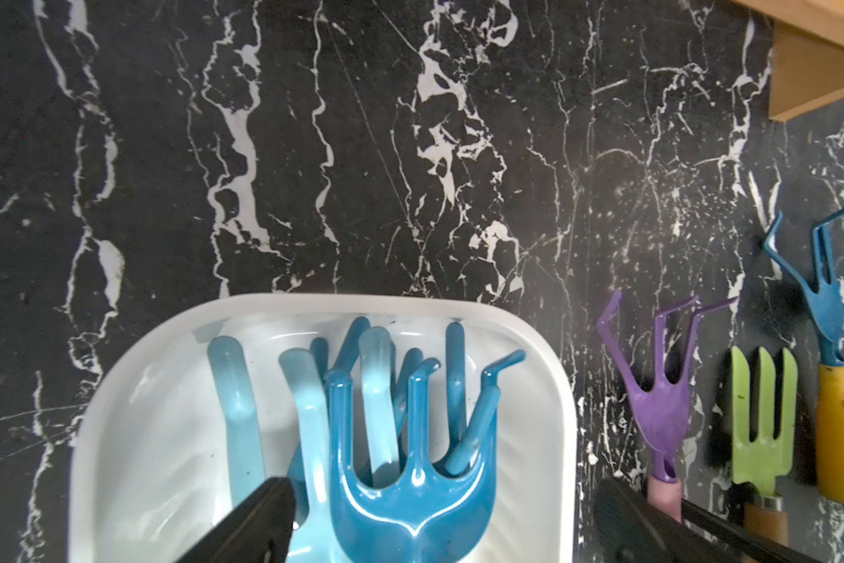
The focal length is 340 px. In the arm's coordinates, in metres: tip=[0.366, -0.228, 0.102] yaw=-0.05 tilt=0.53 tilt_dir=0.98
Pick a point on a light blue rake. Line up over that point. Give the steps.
Light blue rake: pixel (306, 426)
Going straight down, the gripper lands at: (418, 438)
Error right in the image ≈ -0.040 m
Error up in the image ≈ 0.008 m
Image right, in the arm's axes = (cos(yaw), sin(yaw)) = (cos(-0.05), sin(-0.05)) = (0.999, -0.050)
Image up, in the arm's axes = (-sin(yaw), cos(yaw)) = (0.050, 0.999)
Move = error right × image right + error up × image up = -0.040 × (0.999, -0.050) + 0.008 × (0.050, 0.999) = (-0.040, 0.010) m
Target = tip + move = (0.366, -0.228) + (-0.040, 0.010) = (0.326, -0.218) m
Distance to move = √((-0.040)² + 0.010²) = 0.041 m
Lined up before moving (within 0.02 m)? 0.041 ≥ 0.02, so no
